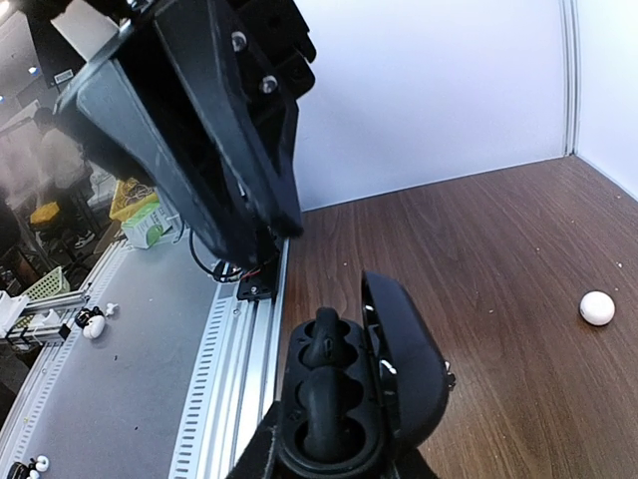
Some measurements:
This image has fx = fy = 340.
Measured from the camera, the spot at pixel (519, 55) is fifty-eight centimetres away.
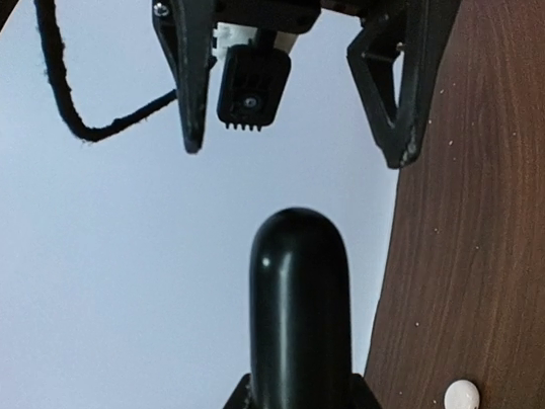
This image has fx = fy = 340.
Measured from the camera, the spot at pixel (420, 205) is fifty-two centimetres away.
